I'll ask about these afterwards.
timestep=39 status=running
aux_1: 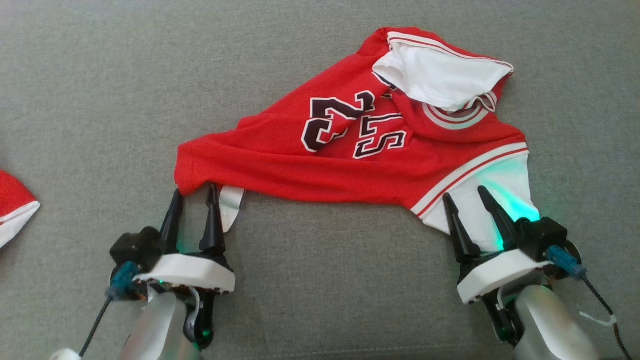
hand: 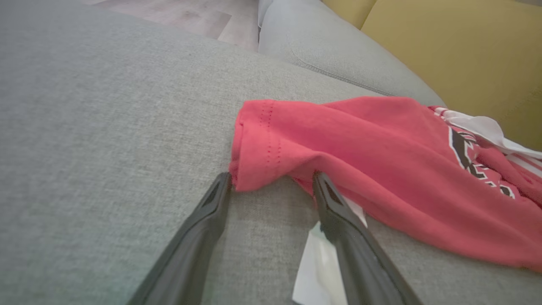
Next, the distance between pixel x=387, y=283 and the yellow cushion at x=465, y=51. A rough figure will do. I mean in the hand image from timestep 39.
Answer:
94 cm.
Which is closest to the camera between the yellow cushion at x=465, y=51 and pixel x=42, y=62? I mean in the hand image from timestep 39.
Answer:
Pixel x=42, y=62.
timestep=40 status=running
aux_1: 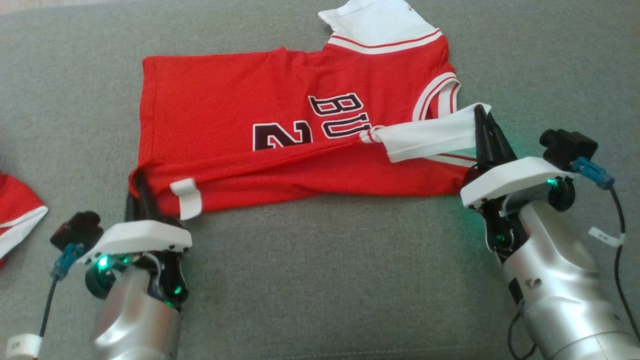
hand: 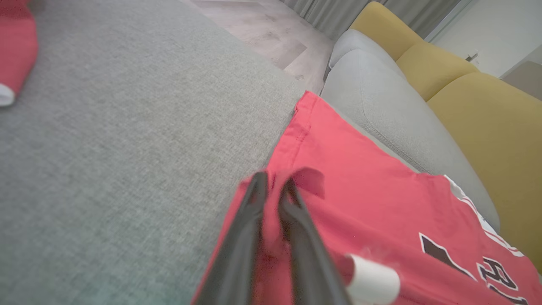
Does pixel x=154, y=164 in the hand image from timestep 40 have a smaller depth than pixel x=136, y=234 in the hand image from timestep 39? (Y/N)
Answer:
N.
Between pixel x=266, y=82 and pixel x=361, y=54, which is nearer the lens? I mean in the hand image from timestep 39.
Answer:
Pixel x=266, y=82.
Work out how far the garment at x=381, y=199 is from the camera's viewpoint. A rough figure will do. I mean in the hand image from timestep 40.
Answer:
18 cm.
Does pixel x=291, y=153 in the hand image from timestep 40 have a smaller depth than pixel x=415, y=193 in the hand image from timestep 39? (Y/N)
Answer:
N.
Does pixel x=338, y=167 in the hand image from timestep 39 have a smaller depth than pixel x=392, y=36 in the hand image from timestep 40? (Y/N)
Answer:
Y.
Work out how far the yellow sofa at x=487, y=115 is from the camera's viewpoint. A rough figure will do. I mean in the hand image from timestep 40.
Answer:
87 cm.
